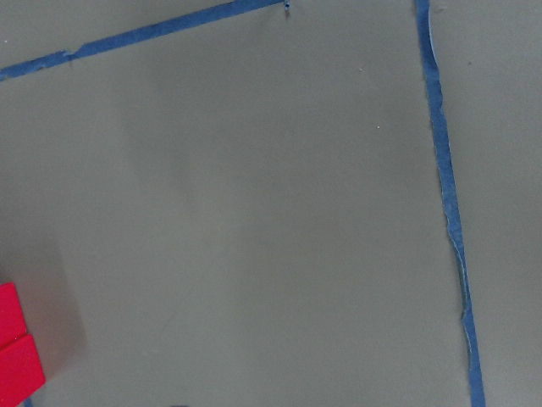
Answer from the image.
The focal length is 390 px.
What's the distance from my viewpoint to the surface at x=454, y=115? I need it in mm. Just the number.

274

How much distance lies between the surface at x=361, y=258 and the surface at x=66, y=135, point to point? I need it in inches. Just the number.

10.3

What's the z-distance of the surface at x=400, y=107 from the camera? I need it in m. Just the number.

0.279

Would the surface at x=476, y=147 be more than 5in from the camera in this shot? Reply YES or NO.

YES

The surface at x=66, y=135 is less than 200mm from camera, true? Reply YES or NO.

NO

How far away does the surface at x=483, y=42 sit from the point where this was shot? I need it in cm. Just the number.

26.4

